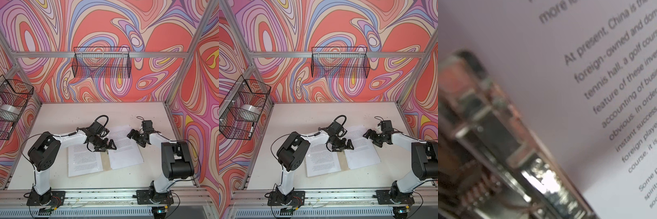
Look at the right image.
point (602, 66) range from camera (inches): 3.7
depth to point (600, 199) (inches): 4.3
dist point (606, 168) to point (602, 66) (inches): 1.5
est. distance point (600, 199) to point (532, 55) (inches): 2.4
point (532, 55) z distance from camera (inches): 3.3
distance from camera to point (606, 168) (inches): 4.2
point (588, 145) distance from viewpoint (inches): 3.9
